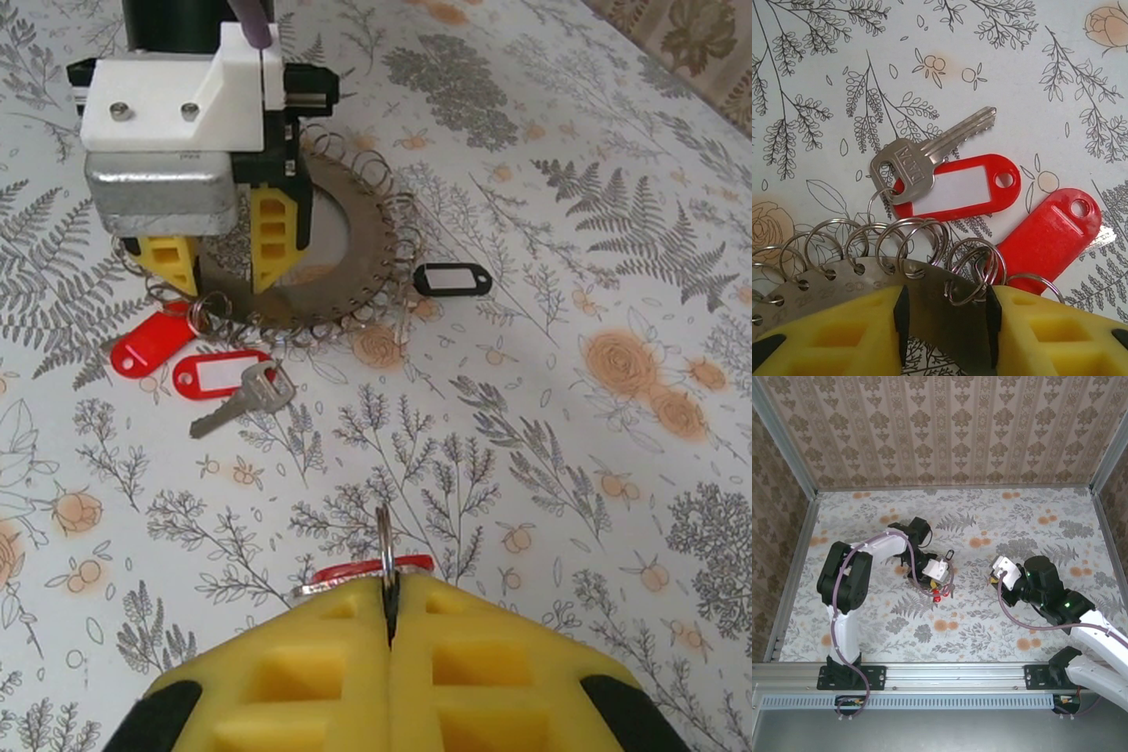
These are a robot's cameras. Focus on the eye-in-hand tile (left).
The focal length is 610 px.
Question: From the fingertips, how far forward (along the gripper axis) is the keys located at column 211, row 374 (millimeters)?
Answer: 198 mm

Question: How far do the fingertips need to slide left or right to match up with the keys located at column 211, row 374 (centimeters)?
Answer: 8.1 cm left

